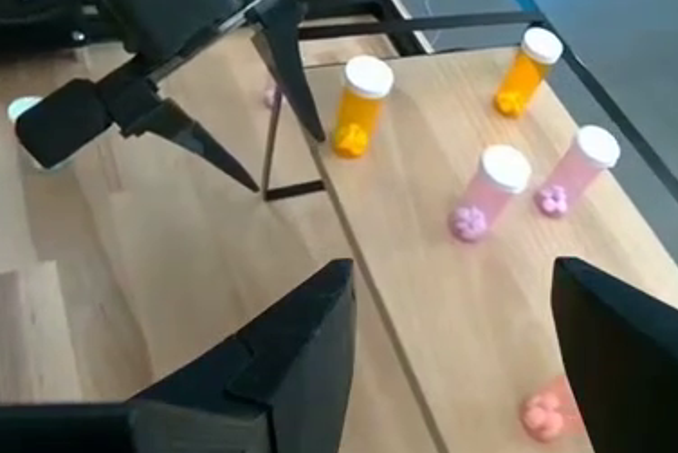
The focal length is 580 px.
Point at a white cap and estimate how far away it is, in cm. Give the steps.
Position in the image: (366, 71)
Edges: (345, 77), (392, 77)
Span in pixels = 392 − 345 = 47 px
Physical span ≈ 2.7 cm
Depth = focal length × physical span ÷ span in pixels = 580 × 2.7 ÷ 47 = 33.3 cm
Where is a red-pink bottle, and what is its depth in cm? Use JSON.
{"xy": [595, 150], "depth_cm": 32.7}
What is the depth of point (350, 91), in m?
0.324
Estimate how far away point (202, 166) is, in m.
0.497
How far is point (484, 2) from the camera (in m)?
2.263
